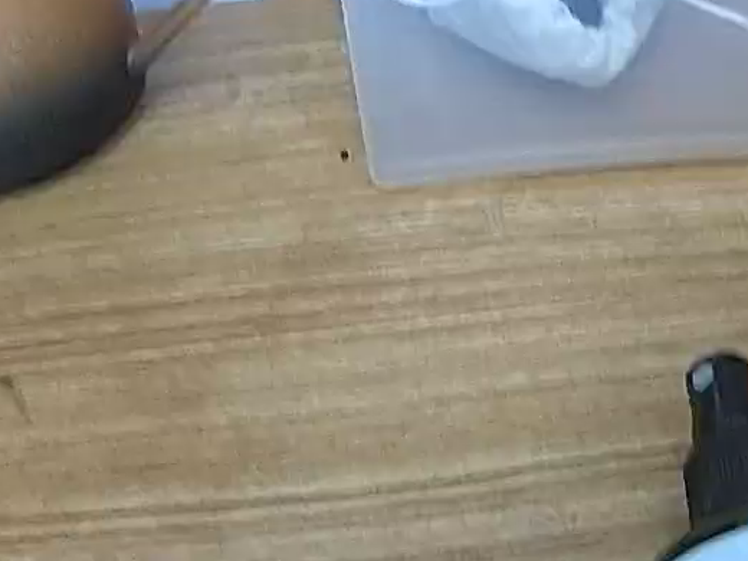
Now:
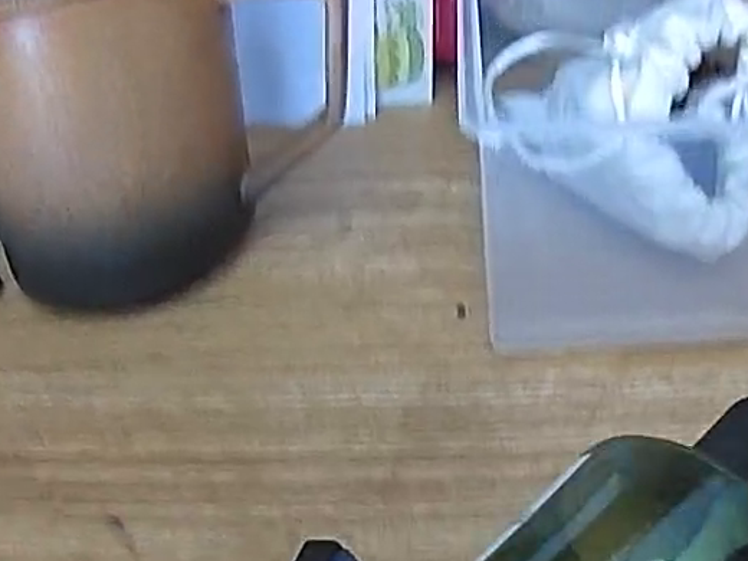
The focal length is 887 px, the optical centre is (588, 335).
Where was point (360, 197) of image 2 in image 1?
[249, 64]
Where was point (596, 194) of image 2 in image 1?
[468, 26]
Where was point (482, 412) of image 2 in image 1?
[361, 245]
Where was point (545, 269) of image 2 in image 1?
[416, 97]
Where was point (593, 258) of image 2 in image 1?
[462, 82]
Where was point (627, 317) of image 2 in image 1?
[506, 144]
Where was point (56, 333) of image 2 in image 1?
out of view
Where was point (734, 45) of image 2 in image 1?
out of view
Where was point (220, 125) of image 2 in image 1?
out of view
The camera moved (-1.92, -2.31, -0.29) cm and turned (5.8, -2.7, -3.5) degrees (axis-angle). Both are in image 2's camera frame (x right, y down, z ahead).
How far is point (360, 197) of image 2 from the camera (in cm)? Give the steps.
Same point in image 1: (249, 64)
Lens distortion: too large to triangulate
Depth ≈ 29.3 cm
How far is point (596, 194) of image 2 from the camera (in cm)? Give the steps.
Same point in image 1: (468, 26)
Lens distortion: too large to triangulate
Depth ≈ 20.7 cm
